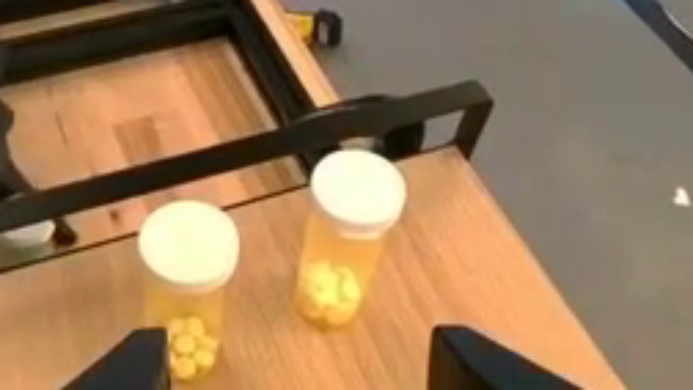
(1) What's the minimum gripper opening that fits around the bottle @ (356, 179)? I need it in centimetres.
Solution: 2.2 cm.
